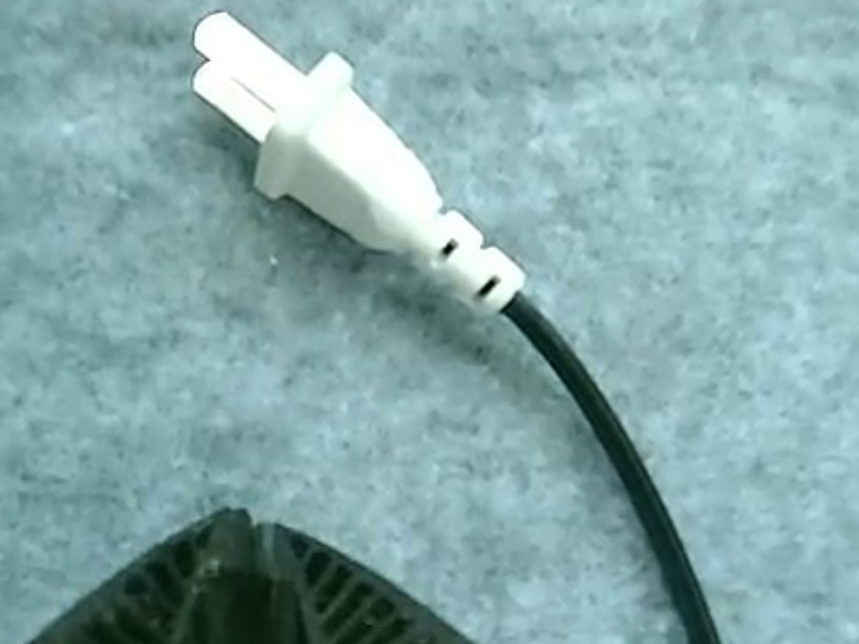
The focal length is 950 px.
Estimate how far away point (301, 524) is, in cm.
13.1
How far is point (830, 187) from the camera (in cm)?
14.6
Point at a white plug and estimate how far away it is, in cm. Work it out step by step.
Location: (333, 157)
Endpoints: (210, 16), (422, 267)
Span in pixels = sqrt((422 - 210)^2 + (267 - 16)^2) = 329 px
Actual span ≈ 4.3 cm
Depth = focal length * actual span / span in pixels = 950 * 4.3 / 329 = 12.4 cm
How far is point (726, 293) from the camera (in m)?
0.141
